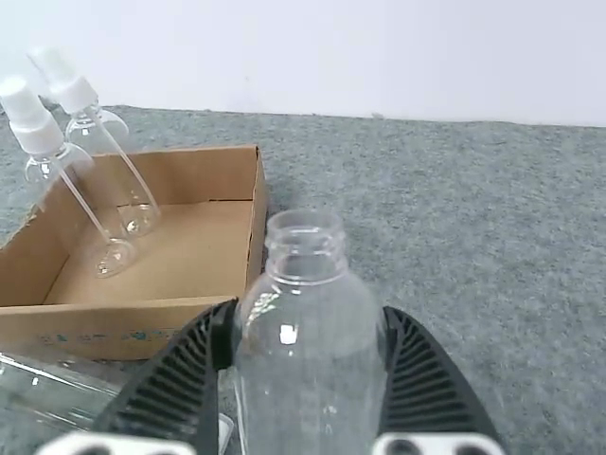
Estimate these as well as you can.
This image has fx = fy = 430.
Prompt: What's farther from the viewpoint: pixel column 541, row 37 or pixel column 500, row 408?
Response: pixel column 541, row 37

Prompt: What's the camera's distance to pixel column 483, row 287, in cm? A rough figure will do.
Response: 25 cm

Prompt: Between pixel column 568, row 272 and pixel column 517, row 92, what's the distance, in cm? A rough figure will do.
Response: 16 cm

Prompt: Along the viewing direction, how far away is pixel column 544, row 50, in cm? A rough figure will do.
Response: 32 cm

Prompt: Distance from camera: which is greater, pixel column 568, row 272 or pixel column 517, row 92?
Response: pixel column 517, row 92

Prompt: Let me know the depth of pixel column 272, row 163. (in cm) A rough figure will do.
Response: 36 cm

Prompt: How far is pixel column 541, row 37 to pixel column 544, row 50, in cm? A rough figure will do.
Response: 1 cm

